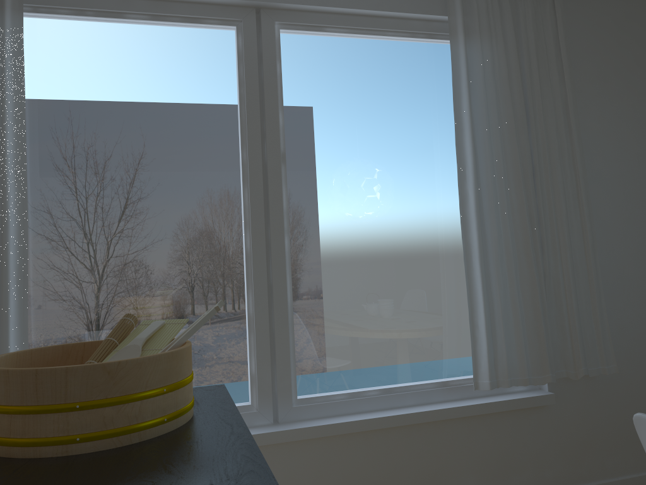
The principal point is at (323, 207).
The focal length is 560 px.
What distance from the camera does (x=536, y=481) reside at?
8.88 feet

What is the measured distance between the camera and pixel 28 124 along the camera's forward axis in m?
2.36

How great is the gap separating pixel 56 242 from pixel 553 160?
2.38 m

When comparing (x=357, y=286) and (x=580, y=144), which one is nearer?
(x=357, y=286)

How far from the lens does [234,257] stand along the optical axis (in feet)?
8.29

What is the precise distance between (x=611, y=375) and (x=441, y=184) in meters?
1.32

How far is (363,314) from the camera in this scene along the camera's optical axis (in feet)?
8.73

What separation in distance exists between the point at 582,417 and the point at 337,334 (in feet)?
4.40

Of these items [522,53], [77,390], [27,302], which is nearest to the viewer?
[77,390]

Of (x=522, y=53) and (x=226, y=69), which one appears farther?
(x=522, y=53)

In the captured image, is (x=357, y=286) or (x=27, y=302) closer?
(x=27, y=302)

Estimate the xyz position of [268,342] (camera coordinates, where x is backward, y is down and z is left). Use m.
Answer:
(-2.49, 0.60, 0.24)

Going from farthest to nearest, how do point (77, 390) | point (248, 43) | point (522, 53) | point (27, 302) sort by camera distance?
point (522, 53) → point (248, 43) → point (27, 302) → point (77, 390)

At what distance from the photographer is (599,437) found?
111 inches

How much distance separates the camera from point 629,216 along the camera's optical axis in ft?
9.97

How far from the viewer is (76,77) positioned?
243cm

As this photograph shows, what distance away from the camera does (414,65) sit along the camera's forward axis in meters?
2.89

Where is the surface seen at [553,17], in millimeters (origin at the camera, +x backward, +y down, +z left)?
(-2989, -1015, -1234)

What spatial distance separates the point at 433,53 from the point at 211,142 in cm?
126

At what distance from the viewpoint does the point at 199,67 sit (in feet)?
8.48

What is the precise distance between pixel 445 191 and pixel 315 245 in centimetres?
75

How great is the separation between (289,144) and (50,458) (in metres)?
1.93

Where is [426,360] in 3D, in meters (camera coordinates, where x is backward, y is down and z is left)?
(-2.72, 0.75, -0.51)
